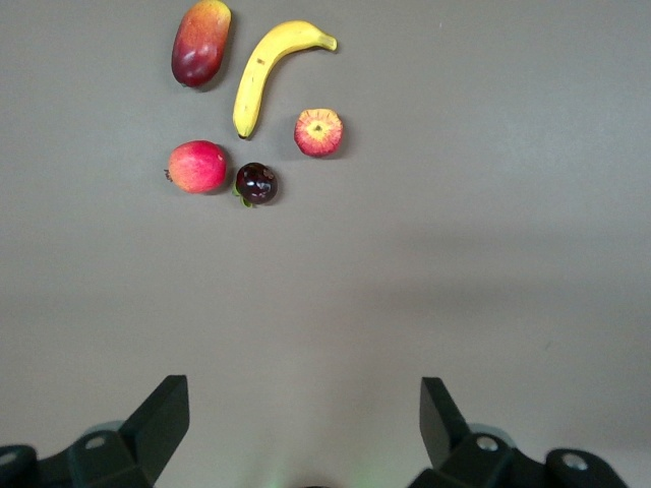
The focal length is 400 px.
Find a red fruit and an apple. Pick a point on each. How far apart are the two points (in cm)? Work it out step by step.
Red fruit: pixel (197, 163), depth ≈ 54.0 cm
Apple: pixel (319, 127), depth ≈ 53.3 cm
Gap in the image plane ≈ 17.4 cm
Depth gap = 54.0 - 53.3 = 0.7 cm
Straight-line distance = √(gap in the image plane² + depth gap²) = √(17.4² + 0.7²) = 17.4 cm
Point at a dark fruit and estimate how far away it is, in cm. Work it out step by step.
Position in the image: (256, 182)
Opposite edges: (235, 184), (277, 184)
Span in pixels = 277 - 235 = 42 px
Actual span ≈ 5.9 cm
Distance = focal length × actual span / span in pixels = 400 × 5.9 / 42 = 56.2 cm
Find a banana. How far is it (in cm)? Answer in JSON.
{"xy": [292, 36], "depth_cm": 54.3}
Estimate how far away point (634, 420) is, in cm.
66.5
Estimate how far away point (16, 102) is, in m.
0.59
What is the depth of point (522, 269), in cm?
62.4
